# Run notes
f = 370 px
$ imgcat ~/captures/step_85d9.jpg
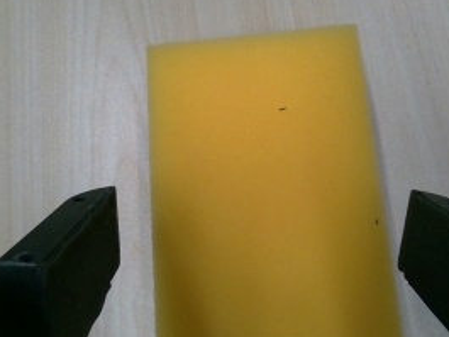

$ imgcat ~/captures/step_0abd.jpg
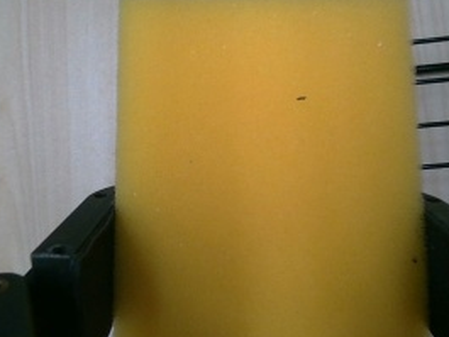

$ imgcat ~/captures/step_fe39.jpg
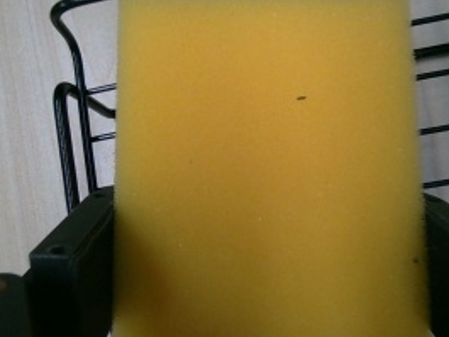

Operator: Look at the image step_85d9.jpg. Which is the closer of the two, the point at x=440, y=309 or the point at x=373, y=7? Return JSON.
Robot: {"answer": "point at x=440, y=309"}
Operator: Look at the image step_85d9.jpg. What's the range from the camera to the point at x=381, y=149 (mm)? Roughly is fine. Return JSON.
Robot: {"answer_mm": 144}
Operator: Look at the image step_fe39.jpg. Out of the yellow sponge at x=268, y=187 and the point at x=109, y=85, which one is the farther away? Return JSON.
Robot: {"answer": "point at x=109, y=85"}
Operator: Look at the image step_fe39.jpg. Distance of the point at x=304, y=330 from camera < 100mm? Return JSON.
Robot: {"answer": true}
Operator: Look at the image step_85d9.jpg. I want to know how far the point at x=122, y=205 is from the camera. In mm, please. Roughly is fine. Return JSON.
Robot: {"answer_mm": 148}
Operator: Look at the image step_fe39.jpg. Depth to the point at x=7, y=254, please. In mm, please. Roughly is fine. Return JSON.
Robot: {"answer_mm": 165}
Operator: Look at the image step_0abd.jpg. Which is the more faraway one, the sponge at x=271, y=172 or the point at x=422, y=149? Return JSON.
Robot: {"answer": "point at x=422, y=149"}
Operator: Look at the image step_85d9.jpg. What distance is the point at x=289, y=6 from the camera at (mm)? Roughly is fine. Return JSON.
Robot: {"answer_mm": 160}
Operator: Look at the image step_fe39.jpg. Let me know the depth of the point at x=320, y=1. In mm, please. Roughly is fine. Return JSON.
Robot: {"answer_mm": 84}
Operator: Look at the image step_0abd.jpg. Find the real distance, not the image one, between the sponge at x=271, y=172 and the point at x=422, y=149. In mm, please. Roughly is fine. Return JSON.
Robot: {"answer_mm": 134}
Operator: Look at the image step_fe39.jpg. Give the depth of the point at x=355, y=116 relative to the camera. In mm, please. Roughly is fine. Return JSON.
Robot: {"answer_mm": 82}
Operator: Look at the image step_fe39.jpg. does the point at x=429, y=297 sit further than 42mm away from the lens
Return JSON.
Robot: {"answer": true}
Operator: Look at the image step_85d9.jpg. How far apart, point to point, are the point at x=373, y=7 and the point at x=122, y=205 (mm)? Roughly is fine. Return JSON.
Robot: {"answer_mm": 133}
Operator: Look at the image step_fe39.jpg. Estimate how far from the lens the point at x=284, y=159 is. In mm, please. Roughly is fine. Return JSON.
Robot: {"answer_mm": 81}
